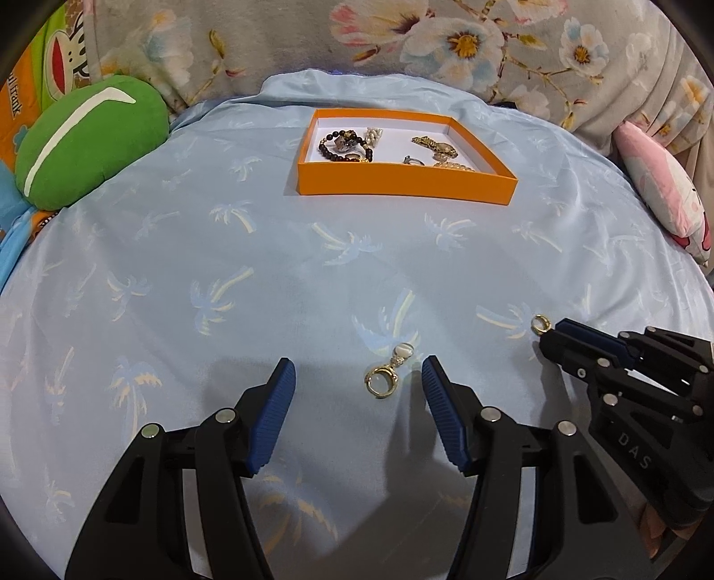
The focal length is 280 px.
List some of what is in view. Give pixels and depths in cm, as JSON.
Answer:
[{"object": "gold earring", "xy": [382, 378], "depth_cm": 12.5}]

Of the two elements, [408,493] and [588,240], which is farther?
[588,240]

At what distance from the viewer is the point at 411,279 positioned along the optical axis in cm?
16.7

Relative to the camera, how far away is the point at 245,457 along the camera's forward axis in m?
0.06

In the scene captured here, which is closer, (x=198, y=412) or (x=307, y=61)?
(x=198, y=412)

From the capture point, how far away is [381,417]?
11.3 cm

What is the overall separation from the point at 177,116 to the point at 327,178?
0.50 metres

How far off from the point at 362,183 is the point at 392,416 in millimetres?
182

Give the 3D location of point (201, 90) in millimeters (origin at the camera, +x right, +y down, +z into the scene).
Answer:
(-319, -410, 384)

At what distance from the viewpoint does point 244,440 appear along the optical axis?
0.07 meters

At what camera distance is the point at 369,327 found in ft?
0.47

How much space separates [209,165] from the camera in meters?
0.27

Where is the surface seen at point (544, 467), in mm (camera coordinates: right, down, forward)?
(56, 54, 55)

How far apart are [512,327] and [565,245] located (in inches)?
5.39

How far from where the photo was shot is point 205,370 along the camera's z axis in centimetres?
12.1

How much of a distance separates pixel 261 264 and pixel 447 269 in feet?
0.40

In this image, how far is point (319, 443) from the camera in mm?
104

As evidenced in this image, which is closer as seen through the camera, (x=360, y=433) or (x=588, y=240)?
(x=360, y=433)
